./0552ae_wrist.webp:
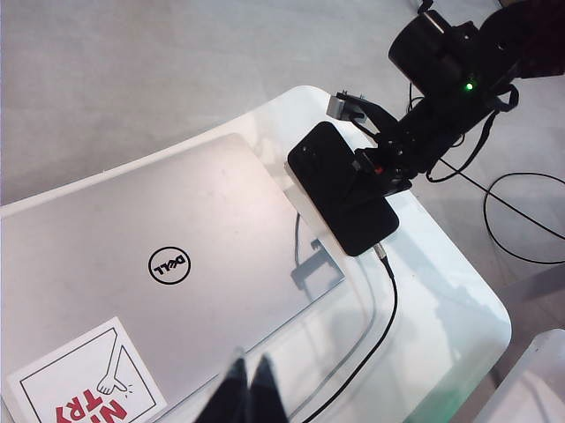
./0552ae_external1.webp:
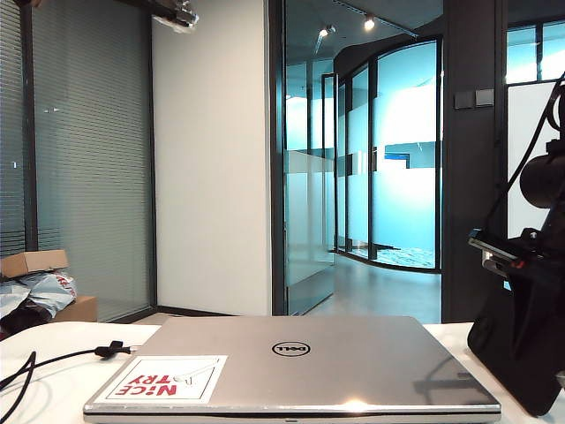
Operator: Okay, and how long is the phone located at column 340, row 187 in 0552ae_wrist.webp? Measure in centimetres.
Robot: I'd guess 16.4 centimeters.
